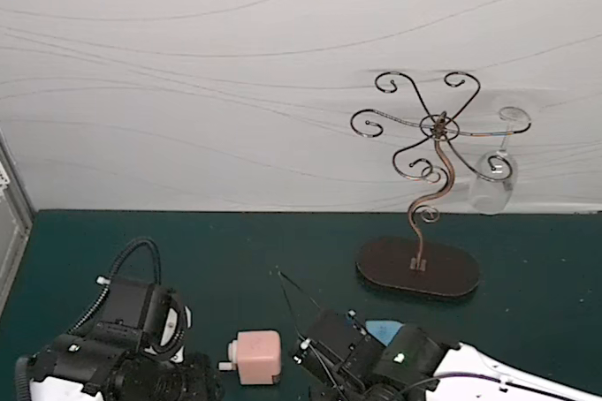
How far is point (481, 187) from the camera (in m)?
1.019
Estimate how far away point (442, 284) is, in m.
1.114
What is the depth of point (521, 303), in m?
1.118
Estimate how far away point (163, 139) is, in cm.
113.5
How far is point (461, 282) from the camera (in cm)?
111.9
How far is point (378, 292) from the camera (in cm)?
113.7
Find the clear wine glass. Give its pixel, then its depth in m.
(489, 192), 1.028 m
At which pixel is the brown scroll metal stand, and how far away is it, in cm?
(415, 265), 113.6 cm
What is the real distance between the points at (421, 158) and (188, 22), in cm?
42.0
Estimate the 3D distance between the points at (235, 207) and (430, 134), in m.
0.459
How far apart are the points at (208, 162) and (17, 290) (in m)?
0.405
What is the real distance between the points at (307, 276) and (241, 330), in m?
0.217
